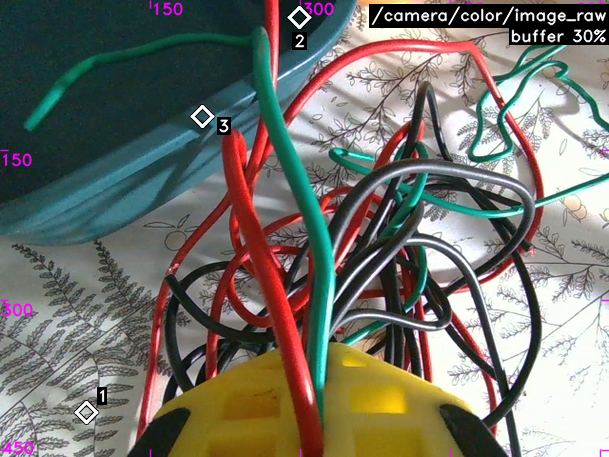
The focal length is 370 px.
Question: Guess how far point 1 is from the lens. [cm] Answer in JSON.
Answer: {"value_cm": 12.9}

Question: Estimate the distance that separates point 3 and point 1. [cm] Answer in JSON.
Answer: {"value_cm": 11.3}

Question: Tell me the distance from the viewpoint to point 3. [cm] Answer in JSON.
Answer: {"value_cm": 9.1}

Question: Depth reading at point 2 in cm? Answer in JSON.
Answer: {"value_cm": 15.2}

